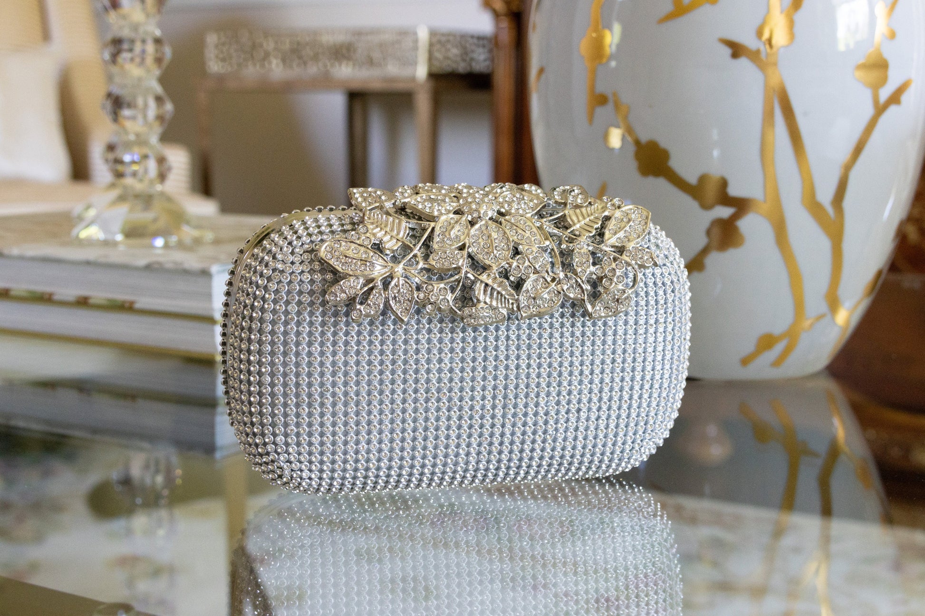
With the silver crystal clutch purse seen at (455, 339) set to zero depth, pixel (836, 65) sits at 10.6 centimetres.
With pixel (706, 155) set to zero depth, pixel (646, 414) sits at -9.0 centimetres.
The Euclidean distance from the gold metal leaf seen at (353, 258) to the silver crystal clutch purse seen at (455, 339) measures 5.1 centimetres.
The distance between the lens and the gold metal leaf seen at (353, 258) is 49.1 centimetres.
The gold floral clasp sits 50.4 centimetres from the camera.
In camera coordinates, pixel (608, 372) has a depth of 52.8 centimetres.
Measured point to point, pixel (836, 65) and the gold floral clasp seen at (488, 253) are 21.5 centimetres apart.
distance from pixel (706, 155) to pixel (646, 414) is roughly 15.1 centimetres
